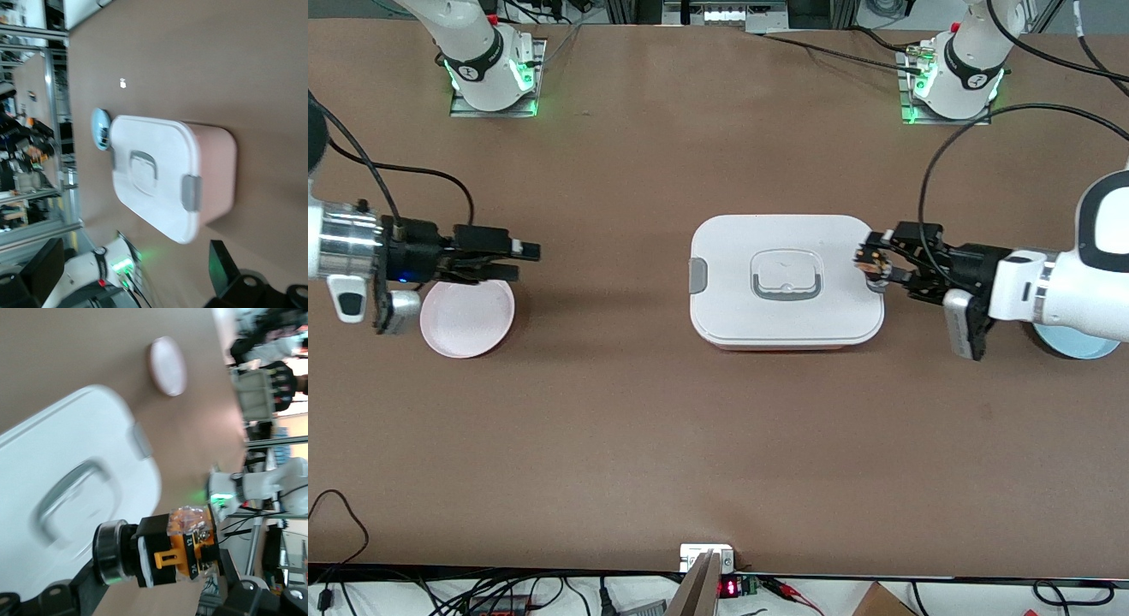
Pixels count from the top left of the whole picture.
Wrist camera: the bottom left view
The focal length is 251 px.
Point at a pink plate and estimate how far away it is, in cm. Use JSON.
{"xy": [166, 365], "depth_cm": 78.7}
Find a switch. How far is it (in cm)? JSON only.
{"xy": [170, 555], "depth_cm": 13.1}
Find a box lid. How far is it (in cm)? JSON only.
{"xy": [41, 508], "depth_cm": 28.4}
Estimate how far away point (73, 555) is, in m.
0.314
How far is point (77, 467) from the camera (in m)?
0.327
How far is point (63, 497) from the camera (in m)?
0.307
